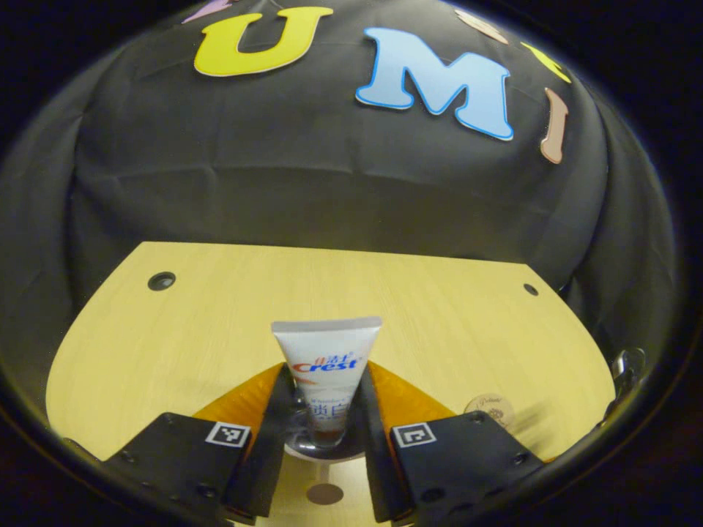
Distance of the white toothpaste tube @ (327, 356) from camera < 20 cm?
yes
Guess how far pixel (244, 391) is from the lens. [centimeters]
9.3 cm
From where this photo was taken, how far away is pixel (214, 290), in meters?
0.367 m
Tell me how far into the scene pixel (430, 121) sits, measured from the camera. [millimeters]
428 mm
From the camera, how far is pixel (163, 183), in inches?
15.8 in
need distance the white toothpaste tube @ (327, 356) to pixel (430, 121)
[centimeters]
57.1 cm
